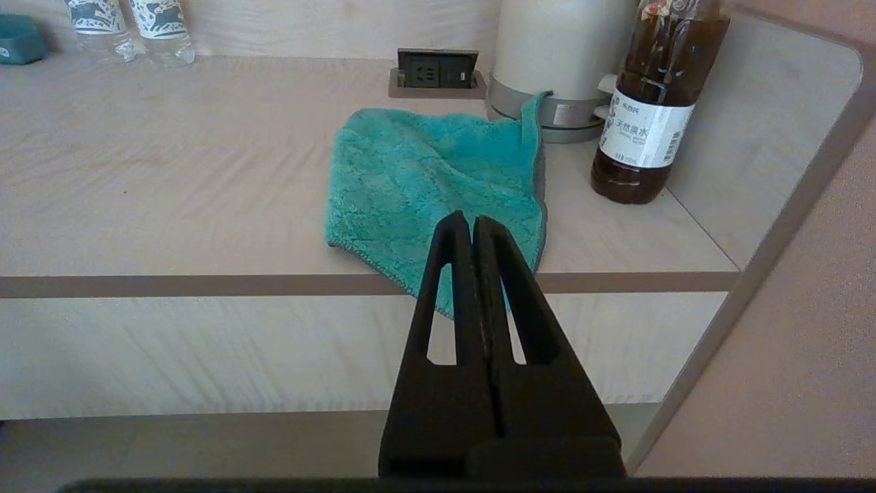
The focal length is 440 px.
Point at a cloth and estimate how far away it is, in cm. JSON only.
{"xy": [424, 166], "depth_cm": 39.6}
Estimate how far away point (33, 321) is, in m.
0.33
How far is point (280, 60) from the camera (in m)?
0.73
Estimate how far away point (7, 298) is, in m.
0.31
